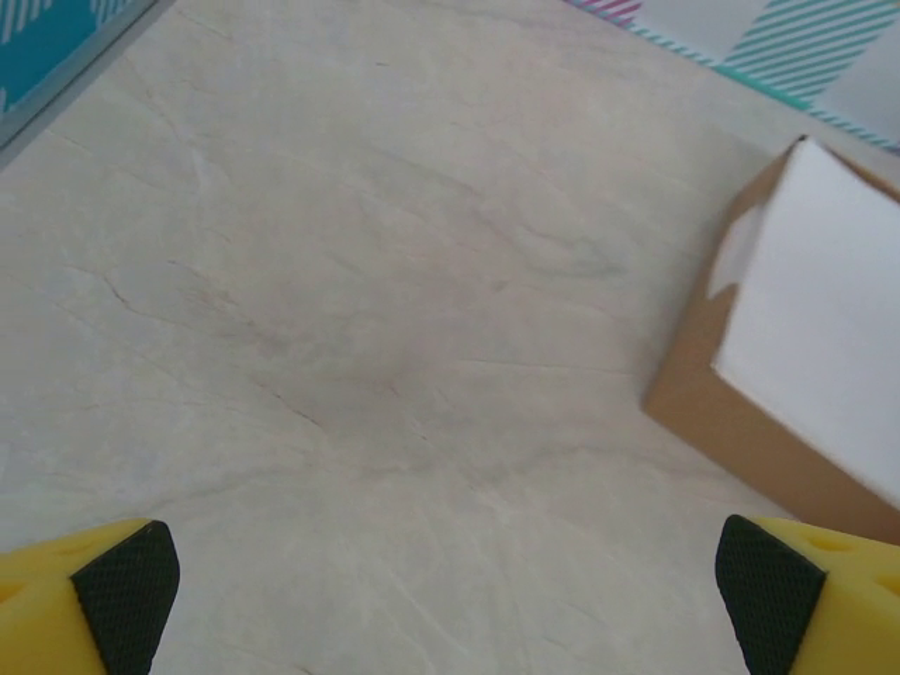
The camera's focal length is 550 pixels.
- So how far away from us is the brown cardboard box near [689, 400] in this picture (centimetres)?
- About 27.1 cm.
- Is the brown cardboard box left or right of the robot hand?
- Right.
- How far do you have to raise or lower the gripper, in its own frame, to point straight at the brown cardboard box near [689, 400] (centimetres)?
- 7.3 cm down.
